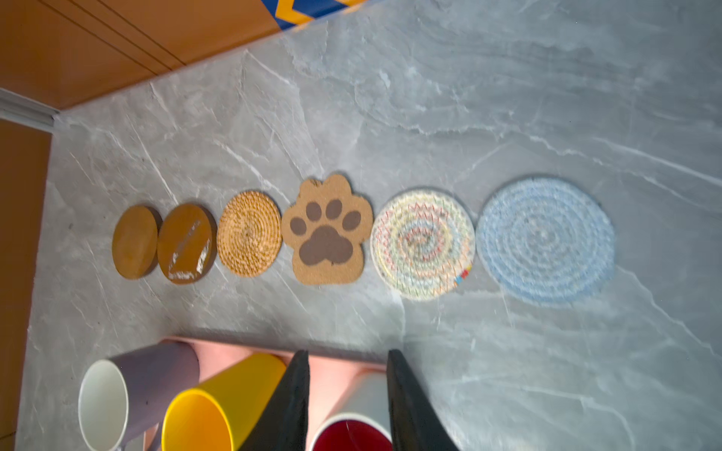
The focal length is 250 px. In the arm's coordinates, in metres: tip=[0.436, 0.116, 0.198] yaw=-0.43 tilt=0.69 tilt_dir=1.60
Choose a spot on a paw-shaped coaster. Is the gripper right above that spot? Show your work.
Paw-shaped coaster: pixel (327, 224)
Going straight down, the gripper lands at: (410, 295)
Error right in the image ≈ -0.092 m
Error up in the image ≈ 0.073 m
Image right, in the arm's axes = (cos(yaw), sin(yaw)) = (cos(-0.43), sin(-0.43)) = (0.909, -0.417)
Image up, in the arm's axes = (-sin(yaw), cos(yaw)) = (0.417, 0.909)
Move = error right × image right + error up × image up = -0.092 × (0.909, -0.417) + 0.073 × (0.417, 0.909) = (-0.053, 0.105) m
Goal = tip + move = (0.436, 0.116) + (-0.053, 0.105) = (0.383, 0.221) m
Distance to move = √((-0.053)² + 0.105²) = 0.118 m
Lined up (within 0.02 m)? 0.118 ≥ 0.02, so no
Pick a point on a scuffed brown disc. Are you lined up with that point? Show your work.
Scuffed brown disc: pixel (186, 237)
Going straight down, the gripper lands at: (410, 295)
Error right in the image ≈ -0.311 m
Error up in the image ≈ 0.065 m
Image right, in the arm's axes = (cos(yaw), sin(yaw)) = (cos(-0.43), sin(-0.43)) = (0.909, -0.417)
Image up, in the arm's axes = (-sin(yaw), cos(yaw)) = (0.417, 0.909)
Move = error right × image right + error up × image up = -0.311 × (0.909, -0.417) + 0.065 × (0.417, 0.909) = (-0.256, 0.189) m
Goal = tip + move = (0.436, 0.116) + (-0.256, 0.189) = (0.180, 0.305) m
Distance to move = √((-0.256)² + 0.189²) = 0.318 m
Lined up (within 0.02 m)? 0.318 ≥ 0.02, so no
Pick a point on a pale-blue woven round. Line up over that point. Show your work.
Pale-blue woven round: pixel (545, 230)
Going straight down, the gripper lands at: (410, 295)
Error right in the image ≈ 0.122 m
Error up in the image ≈ 0.057 m
Image right, in the arm's axes = (cos(yaw), sin(yaw)) = (cos(-0.43), sin(-0.43)) = (0.909, -0.417)
Image up, in the arm's axes = (-sin(yaw), cos(yaw)) = (0.417, 0.909)
Move = error right × image right + error up × image up = 0.122 × (0.909, -0.417) + 0.057 × (0.417, 0.909) = (0.135, 0.001) m
Goal = tip + move = (0.436, 0.116) + (0.135, 0.001) = (0.571, 0.117) m
Distance to move = √(0.135² + 0.001²) = 0.135 m
Lined up before moving (within 0.02 m)? 0.135 ≥ 0.02, so no
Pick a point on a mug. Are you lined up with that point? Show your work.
Mug: pixel (131, 384)
Going straight down, the gripper lands at: (410, 295)
Error right in the image ≈ -0.282 m
Error up in the image ≈ -0.086 m
Image right, in the arm's axes = (cos(yaw), sin(yaw)) = (cos(-0.43), sin(-0.43)) = (0.909, -0.417)
Image up, in the arm's axes = (-sin(yaw), cos(yaw)) = (0.417, 0.909)
Move = error right × image right + error up × image up = -0.282 × (0.909, -0.417) + (-0.086) × (0.417, 0.909) = (-0.292, 0.039) m
Goal = tip + move = (0.436, 0.116) + (-0.292, 0.039) = (0.144, 0.155) m
Distance to move = √((-0.292)² + 0.039²) = 0.295 m
Lined up (within 0.02 m)? 0.295 ≥ 0.02, so no
